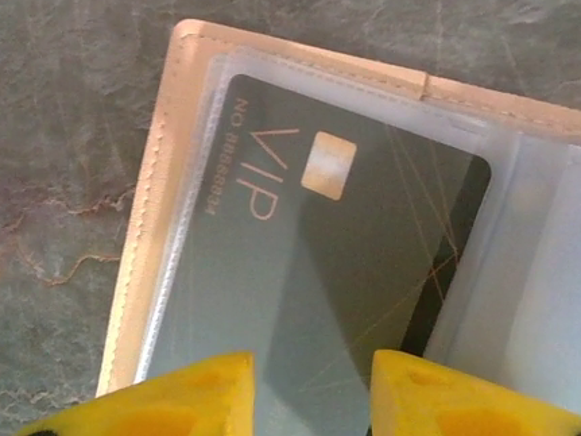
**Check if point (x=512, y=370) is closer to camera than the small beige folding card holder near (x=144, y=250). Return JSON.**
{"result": true}

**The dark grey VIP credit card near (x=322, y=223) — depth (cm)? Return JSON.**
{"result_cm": 10.0}

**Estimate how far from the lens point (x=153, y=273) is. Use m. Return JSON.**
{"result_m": 0.132}

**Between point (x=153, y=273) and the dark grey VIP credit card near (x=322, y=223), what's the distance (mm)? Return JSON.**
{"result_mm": 52}

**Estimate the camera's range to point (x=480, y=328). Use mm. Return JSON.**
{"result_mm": 87}

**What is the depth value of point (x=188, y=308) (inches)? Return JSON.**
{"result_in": 4.8}

